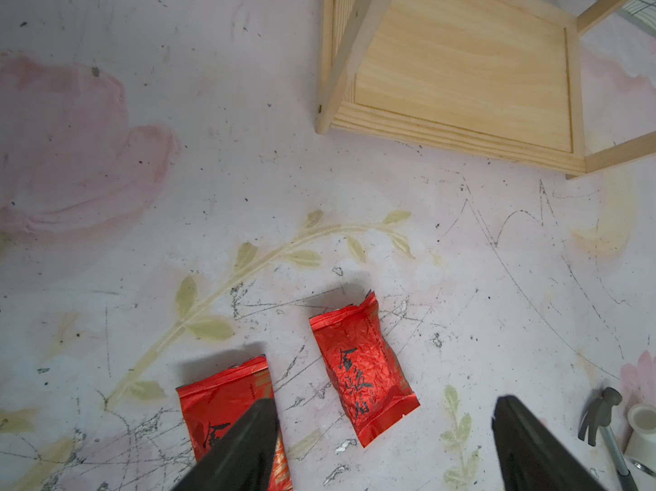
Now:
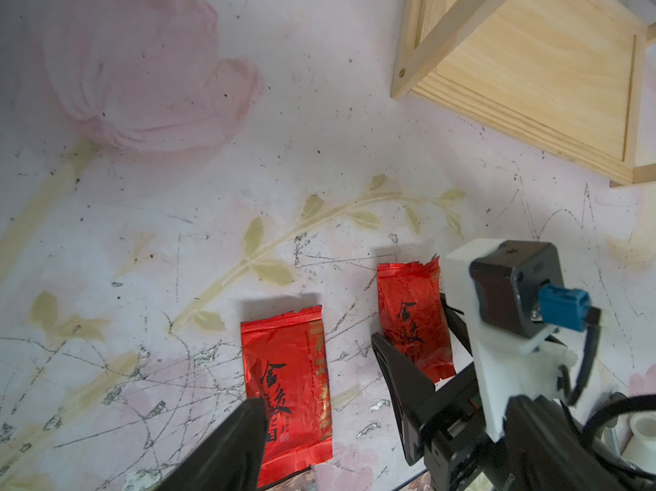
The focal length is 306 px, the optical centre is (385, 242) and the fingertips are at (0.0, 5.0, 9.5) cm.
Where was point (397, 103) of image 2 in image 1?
[324, 137]
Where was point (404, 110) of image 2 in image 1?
[333, 143]
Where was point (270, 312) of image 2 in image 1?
[211, 370]
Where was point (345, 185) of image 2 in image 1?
[279, 228]
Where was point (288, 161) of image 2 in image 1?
[214, 215]
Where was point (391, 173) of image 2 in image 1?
[327, 207]
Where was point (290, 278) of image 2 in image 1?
[230, 332]
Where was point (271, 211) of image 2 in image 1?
[202, 268]
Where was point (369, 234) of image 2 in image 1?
[310, 272]
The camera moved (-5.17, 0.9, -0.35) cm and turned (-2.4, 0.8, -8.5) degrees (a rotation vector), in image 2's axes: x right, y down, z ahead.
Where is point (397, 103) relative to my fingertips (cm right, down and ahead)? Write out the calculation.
Match in image 1: (324, 137)
Lens distortion: small
With the camera's turn undone = (324, 137) rotated by (2.4, -0.8, 8.5) degrees = (336, 114)
Disparity in x = 336 - 397 = -61 px
Pixels from centre = 336 - 385 = -49 px
Depth = (focal length * move right - pixels from centre * move ahead) / disparity = (306 * (-5.17) - (-49) * (-0.35)) / (-61) = (-1582.02 - 17.15) / (-61) = -1599.17 / (-61) = 26.2 cm
Right of the camera ≈ 1.0 cm
Down from the camera ≈ -11.1 cm
From the fingertips = (right, down, depth) - fingertips = (1.0, -11.1, 26.2) - (0.0, 5.0, 9.5) = (1.0, -16.1, 16.7) cm
Is that point where the fingertips would close? no
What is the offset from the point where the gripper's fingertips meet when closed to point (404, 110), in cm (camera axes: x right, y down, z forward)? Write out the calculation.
Match in image 1: (333, 143)
Lens distortion: small
With the camera's turn undone = (333, 143) rotated by (2.4, -0.8, 8.5) degrees = (344, 121)
Disparity in x = 344 - 404 = -60 px
Pixels from centre = 344 - 385 = -41 px
Depth = (focal length * move right - pixels from centre * move ahead) / disparity = (306 * (-5.17) - (-41) * (-0.35)) / (-60) = (-1582.02 - 14.35) / (-60) = -1596.37 / (-60) = 26.6 cm
Right of the camera ≈ 1.7 cm
Down from the camera ≈ -10.7 cm
From the fingertips = (right, down, depth) - fingertips = (1.7, -10.7, 26.6) - (0.0, 5.0, 9.5) = (1.7, -15.7, 17.1) cm
Is that point where the fingertips would close? no
